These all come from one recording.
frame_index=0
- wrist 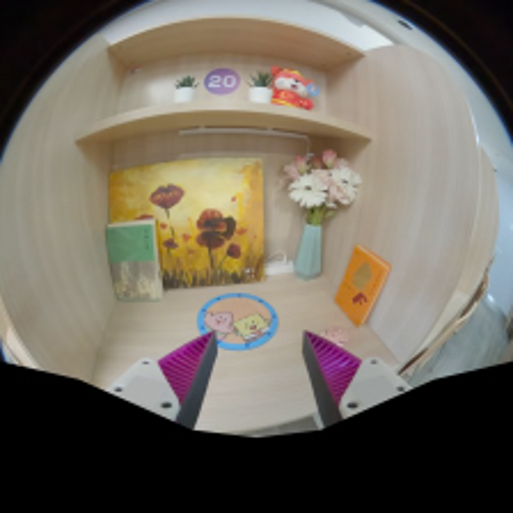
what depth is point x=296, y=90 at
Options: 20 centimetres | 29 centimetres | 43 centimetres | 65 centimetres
43 centimetres
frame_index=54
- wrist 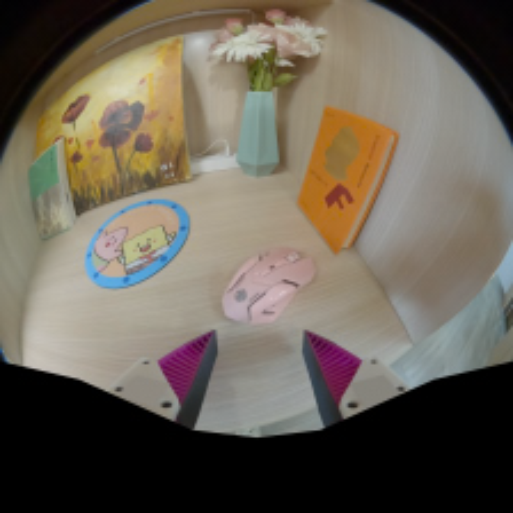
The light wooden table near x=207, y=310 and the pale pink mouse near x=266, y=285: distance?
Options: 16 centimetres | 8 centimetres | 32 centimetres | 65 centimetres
8 centimetres
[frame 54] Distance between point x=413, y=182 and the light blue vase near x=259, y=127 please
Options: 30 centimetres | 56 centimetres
30 centimetres
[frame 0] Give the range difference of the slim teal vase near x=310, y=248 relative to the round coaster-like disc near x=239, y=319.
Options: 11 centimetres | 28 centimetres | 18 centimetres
11 centimetres
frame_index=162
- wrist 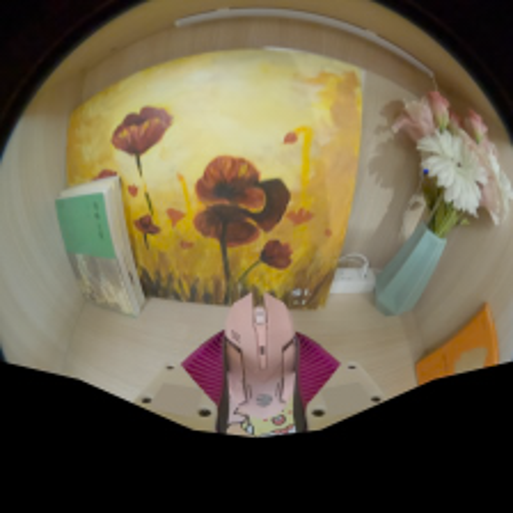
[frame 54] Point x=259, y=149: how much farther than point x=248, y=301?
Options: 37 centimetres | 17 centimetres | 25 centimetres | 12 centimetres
17 centimetres
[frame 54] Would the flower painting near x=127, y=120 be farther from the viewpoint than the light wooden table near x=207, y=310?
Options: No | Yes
Yes
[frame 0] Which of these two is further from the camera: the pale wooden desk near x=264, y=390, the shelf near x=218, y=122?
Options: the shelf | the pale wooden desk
the shelf
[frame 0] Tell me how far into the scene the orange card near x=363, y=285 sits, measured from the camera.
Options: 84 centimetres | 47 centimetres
47 centimetres
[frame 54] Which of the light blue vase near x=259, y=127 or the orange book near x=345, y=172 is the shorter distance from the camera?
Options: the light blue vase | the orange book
the orange book
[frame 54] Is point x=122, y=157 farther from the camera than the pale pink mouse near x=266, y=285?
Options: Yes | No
Yes
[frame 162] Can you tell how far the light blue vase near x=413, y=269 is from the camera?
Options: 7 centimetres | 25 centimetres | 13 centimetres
25 centimetres
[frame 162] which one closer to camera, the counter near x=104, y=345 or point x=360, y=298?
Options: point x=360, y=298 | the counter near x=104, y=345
the counter near x=104, y=345
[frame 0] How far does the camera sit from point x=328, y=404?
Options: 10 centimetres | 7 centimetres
7 centimetres
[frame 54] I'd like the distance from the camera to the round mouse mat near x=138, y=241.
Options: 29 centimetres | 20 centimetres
29 centimetres
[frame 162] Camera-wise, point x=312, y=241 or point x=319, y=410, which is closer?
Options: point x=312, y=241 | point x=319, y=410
point x=319, y=410
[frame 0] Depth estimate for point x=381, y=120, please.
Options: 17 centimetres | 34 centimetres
34 centimetres
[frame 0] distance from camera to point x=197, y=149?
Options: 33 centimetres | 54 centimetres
54 centimetres
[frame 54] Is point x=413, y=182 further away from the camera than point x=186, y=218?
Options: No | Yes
No
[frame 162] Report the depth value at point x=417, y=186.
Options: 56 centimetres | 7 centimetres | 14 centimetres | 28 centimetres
28 centimetres
